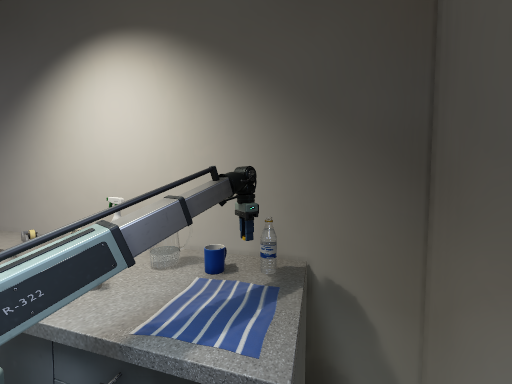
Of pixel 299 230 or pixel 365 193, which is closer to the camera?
pixel 365 193

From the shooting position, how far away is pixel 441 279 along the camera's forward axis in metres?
0.75

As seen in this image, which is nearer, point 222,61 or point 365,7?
point 365,7

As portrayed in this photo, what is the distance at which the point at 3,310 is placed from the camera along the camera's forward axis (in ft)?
1.05

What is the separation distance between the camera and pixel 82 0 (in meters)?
1.25

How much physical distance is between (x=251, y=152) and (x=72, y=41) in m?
1.29

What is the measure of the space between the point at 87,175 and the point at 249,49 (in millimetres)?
1152

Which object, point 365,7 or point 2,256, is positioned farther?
point 365,7

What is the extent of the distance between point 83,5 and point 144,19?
446mm

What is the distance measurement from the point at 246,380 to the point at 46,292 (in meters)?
0.37

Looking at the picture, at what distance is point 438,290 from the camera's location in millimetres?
763

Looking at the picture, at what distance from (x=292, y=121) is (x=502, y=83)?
2.020 feet

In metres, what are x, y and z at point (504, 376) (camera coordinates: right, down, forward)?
(0.558, 0.414, 0.492)

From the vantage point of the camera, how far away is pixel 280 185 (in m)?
0.99

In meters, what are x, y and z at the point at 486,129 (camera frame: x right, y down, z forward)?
(0.589, -0.160, 0.560)

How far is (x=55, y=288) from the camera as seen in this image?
1.197 ft

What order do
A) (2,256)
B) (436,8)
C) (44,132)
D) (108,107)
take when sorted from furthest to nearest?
(44,132) → (108,107) → (436,8) → (2,256)

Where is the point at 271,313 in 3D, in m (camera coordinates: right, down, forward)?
(0.041, 0.321, 0.579)

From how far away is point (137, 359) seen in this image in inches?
18.08

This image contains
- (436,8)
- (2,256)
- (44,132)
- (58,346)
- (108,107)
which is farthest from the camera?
(44,132)

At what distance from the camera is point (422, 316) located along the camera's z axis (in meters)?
0.86

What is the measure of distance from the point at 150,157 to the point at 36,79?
990 millimetres

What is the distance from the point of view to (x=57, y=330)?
1.708 feet
